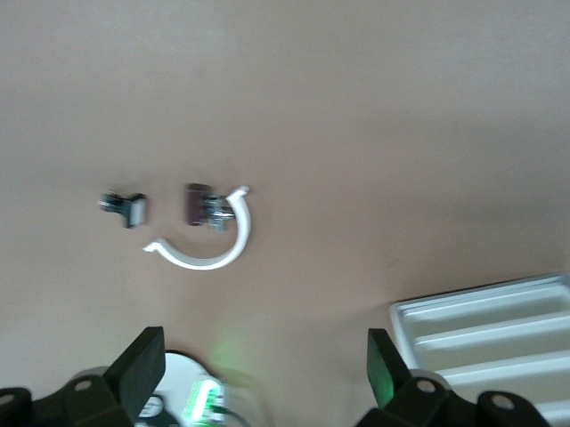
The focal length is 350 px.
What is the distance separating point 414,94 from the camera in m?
0.462

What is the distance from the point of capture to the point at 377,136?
48.7 cm

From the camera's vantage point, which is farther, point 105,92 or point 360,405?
point 360,405

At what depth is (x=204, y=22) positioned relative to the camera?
17.42 inches

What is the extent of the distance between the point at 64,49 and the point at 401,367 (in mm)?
564

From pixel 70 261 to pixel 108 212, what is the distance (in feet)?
0.479

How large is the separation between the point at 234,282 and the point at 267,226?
0.125 metres

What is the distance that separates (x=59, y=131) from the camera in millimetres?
512

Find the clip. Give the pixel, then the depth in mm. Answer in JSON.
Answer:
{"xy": [206, 264], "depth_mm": 577}

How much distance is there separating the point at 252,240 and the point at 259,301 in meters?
0.121

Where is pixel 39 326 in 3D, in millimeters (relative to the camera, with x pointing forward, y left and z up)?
(673, 489, -216)

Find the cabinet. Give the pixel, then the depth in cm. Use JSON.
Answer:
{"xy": [499, 348], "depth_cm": 51.2}

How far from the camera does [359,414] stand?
721 millimetres

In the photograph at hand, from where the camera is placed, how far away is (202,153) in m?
0.513

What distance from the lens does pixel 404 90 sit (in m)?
0.460

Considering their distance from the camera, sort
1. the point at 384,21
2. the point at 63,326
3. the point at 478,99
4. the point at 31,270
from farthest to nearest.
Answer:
the point at 63,326
the point at 31,270
the point at 478,99
the point at 384,21

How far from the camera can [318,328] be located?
0.632 m

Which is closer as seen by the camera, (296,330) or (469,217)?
(469,217)

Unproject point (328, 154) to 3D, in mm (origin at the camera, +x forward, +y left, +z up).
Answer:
(502, -59, 92)
